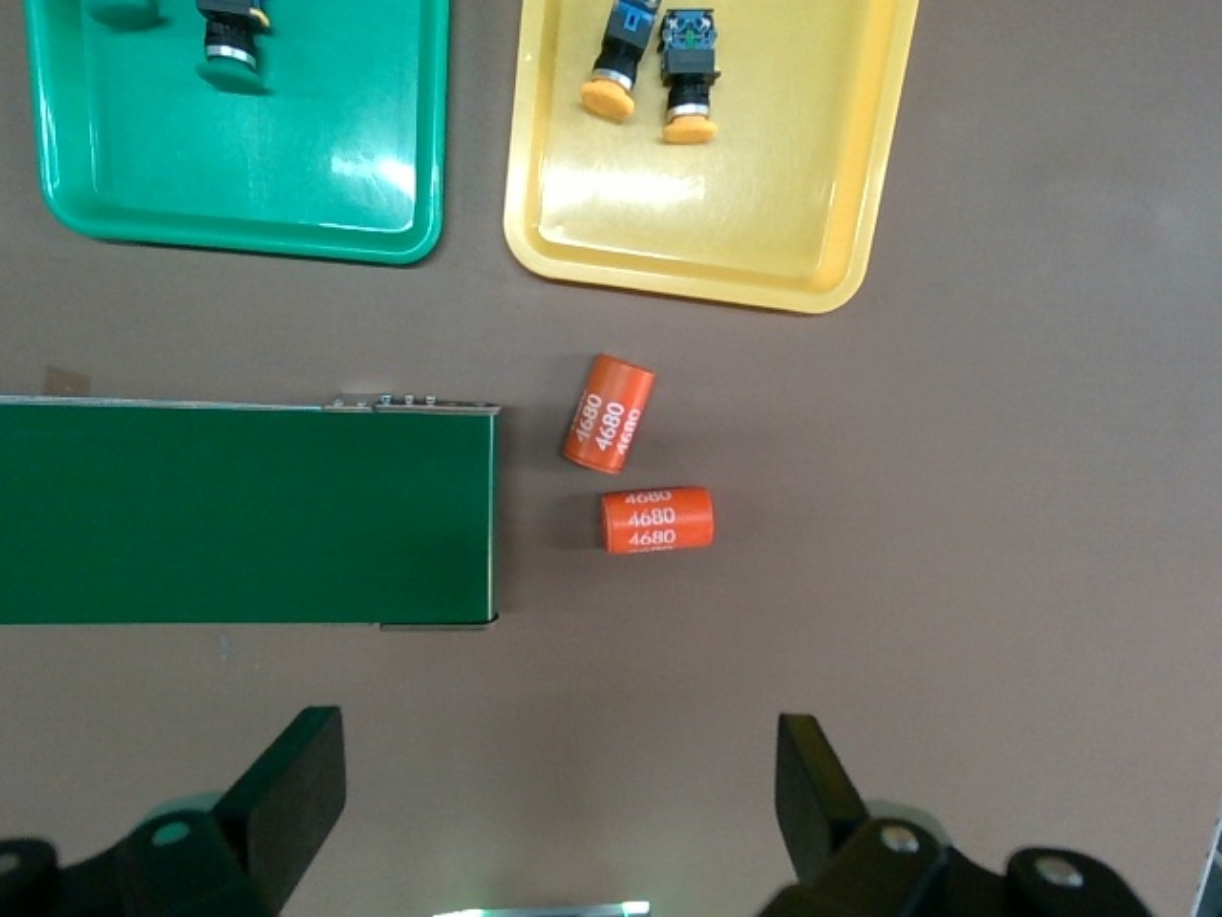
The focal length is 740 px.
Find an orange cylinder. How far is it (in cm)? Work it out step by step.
Pixel: (669, 516)
Endpoints: (603, 524), (713, 515)
Apparent span = sqrt((713 - 603)**2 + (524 - 515)**2) = 110 px
Physical span ~ 8.5 cm
Depth = focal length * physical span / apparent span = 740 * 8.5 / 110 = 57.2 cm
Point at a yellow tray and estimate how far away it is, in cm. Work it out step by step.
Pixel: (753, 218)
Endpoints: (512, 126), (886, 159)
Apparent span = sqrt((886 - 512)**2 + (159 - 126)**2) = 375 px
Physical span ~ 26.8 cm
Depth = focal length * physical span / apparent span = 740 * 26.8 / 375 = 52.9 cm
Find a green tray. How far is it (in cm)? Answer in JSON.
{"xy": [319, 167], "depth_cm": 50.9}
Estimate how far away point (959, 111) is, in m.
0.55
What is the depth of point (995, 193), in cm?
56.6
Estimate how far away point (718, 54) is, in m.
0.52
